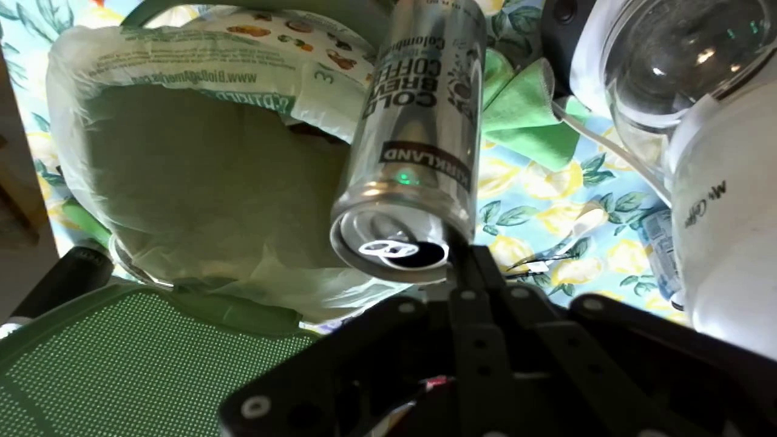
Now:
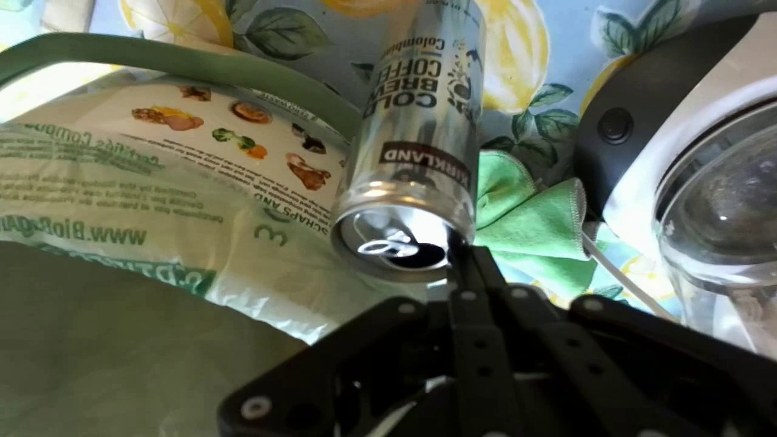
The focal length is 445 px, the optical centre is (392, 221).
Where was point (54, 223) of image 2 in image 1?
[208, 73]
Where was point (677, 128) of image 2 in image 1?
[606, 2]
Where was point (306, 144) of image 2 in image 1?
[338, 45]
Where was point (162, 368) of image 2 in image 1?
[258, 214]
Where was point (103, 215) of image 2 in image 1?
[233, 66]
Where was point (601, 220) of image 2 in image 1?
[569, 93]
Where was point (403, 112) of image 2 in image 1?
moved
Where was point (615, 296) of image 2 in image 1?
[599, 168]
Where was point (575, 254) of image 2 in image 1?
[548, 119]
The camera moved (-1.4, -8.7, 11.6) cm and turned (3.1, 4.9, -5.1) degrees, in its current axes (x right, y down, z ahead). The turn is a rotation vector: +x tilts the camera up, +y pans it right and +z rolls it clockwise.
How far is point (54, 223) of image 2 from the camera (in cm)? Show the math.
Same point in image 1: (208, 73)
Lens distortion: small
With the camera's turn undone = (208, 73) rotated by (-3.1, -4.9, 5.1) degrees = (179, 76)
Shift in y = 76 − 223 = -147 px
Pixels from centre = 76 − 221 = -145 px
Depth = (focal length × move down − pixels from centre × move ahead) / shift = (445 × (-8.7) − (-145) × 11.6) / (-147) = (-3871.5 − (-1682)) / (-147) = -2189.5 / (-147) = 14.9 cm
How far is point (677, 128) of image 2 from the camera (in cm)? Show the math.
Same point in image 1: (606, 2)
Lens distortion: small
With the camera's turn undone = (606, 2) rotated by (-3.1, -4.9, 5.1) degrees = (573, 55)
Shift in x = 573 − 677 = -104 px
Pixels from centre = 573 − 392 = 181 px
Depth = (focal length × move right − pixels from centre × move ahead) / shift = (445 × (-1.4) − 181 × 11.6) / (-104) = (-623 − 2099.6) / (-104) = -2722.6 / (-104) = 26.2 cm
